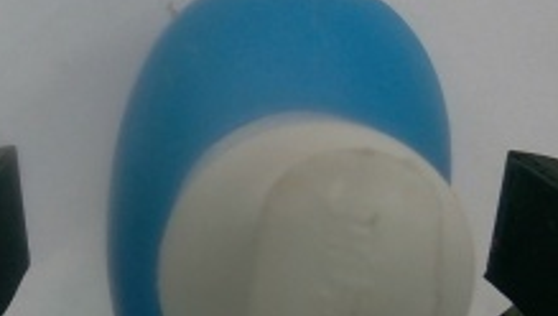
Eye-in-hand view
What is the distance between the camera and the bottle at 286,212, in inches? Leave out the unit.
2.0
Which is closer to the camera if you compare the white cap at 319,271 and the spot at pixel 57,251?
white cap at 319,271
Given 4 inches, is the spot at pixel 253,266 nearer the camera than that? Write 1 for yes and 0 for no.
1
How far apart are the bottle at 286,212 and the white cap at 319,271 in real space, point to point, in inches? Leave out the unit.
0.2
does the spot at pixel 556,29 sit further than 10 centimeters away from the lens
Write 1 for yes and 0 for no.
1
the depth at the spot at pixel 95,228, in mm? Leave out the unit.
242
